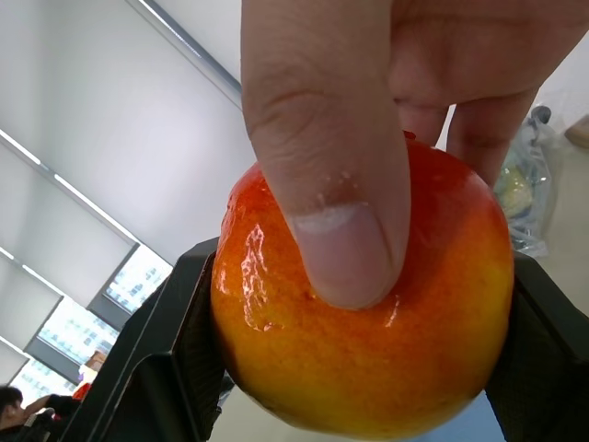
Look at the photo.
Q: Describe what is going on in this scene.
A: A hand is holding something shiny and round between the two dark jaws of a gripper. Behind it are pale surfaces, a clear plastic bag on the right, and tilted windows on the left. Part of a person with dark hair shows in the lower left corner.
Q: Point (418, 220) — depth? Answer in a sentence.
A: Point (418, 220) is at a depth of 2.5 inches.
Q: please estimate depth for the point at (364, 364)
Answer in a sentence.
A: The distance between the lens and the point at (364, 364) is 2.3 inches.
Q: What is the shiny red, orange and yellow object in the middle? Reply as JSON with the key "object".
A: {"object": "a fruit, real or fake, that looks like an apple or a peach"}
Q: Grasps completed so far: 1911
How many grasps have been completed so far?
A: 1911 grasps
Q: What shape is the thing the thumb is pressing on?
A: It is roundish, like a slightly squashed ball.
